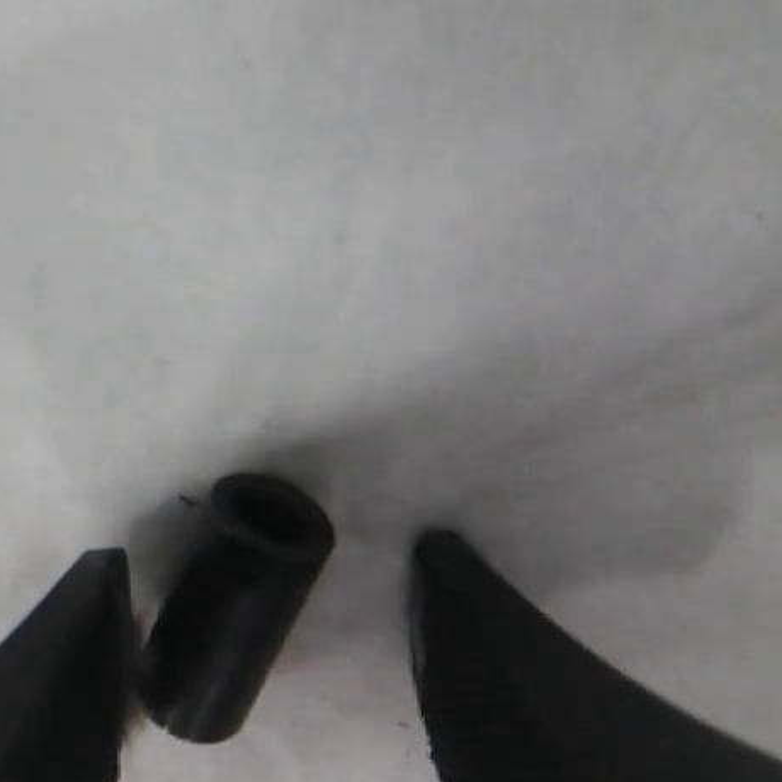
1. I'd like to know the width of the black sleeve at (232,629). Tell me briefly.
Edge to edge, the black sleeve at (232,629) spans 1.7 centimetres.
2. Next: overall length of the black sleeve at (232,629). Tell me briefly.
The longest visible dimension of the black sleeve at (232,629) is 3.8 centimetres.
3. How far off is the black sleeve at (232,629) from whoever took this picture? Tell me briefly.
In this image, the depth of the black sleeve at (232,629) is roughly 11.4 centimetres.
